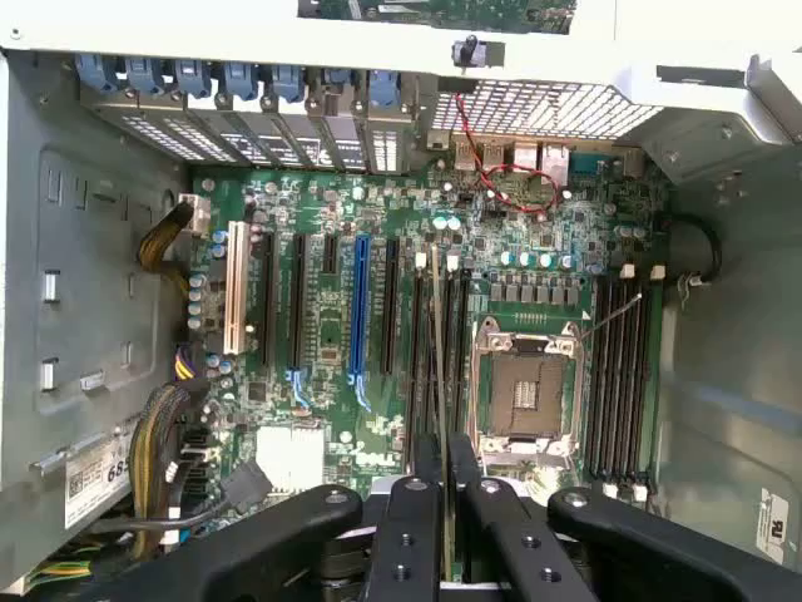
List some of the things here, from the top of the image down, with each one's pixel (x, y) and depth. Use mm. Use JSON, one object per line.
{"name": "black yellow cable bundle", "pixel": [152, 248], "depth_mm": 259}
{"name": "black cable", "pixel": [712, 271], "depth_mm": 287}
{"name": "green motherboard", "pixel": [322, 309], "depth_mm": 330}
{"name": "black yellow cable bundle", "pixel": [152, 449], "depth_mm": 250}
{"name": "black cable", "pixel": [178, 484], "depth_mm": 311}
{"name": "black cable connector", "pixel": [247, 485], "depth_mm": 277}
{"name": "black cable", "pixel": [148, 524], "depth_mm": 256}

